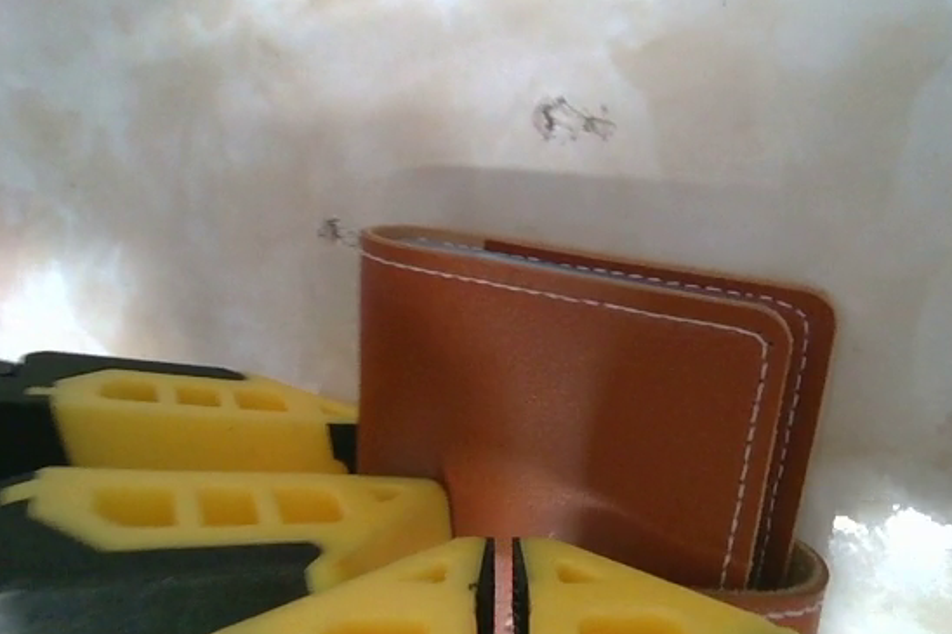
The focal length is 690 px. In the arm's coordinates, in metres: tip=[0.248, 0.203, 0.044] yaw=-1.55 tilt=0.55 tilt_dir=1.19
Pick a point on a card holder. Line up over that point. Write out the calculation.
Card holder: pixel (588, 393)
Going straight down, the gripper lands at: (559, 512)
Gap right in the picture ≈ 0.004 m
Gap up in the picture ≈ 0.021 m
Picture right, in the arm's axes = (cos(yaw), sin(yaw)) = (cos(-1.55), sin(-1.55)) = (0.021, -1.000)
Picture up, in the arm's axes = (-sin(yaw), cos(yaw)) = (1.000, 0.021)
Move = gap right * picture right + gap up * picture up = 0.004 * (0.021, -1.000) + 0.021 * (1.000, 0.021) = (0.021, -0.004) m
Goal = tip + move = (0.248, 0.203) + (0.021, -0.004) = (0.269, 0.199) m
Distance to move = sqrt(0.021^2 + (-0.004)^2) = 0.021 m
Lined up before the move (within 0.02 m)? 0.021 >= 0.02, so no
